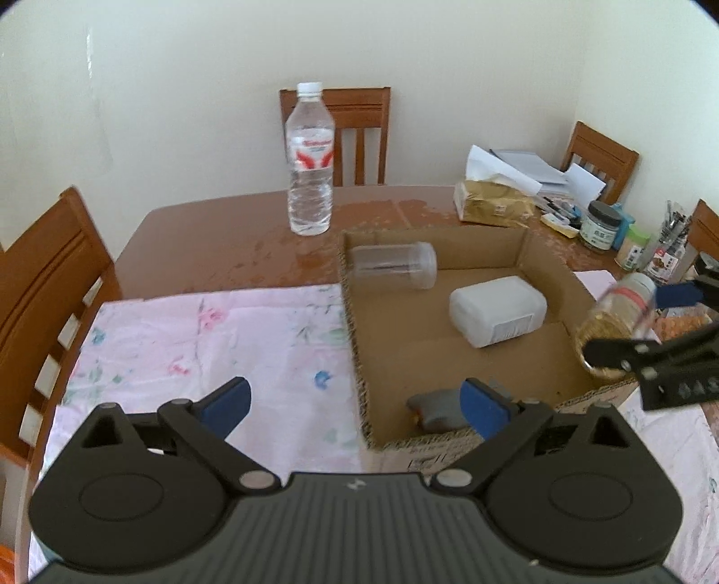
### Pixel 525,49 vs pixel 80,398: how much deeper into the scene is the first in centimeters? Leave out the unit.
69.6

### how far between pixel 80,398 and pixel 356,17
Measure in centimeters. Leave out the unit.
126.3

### Pixel 356,17 is further than pixel 606,251 by how much in centimeters? Leave out the unit.
34.9

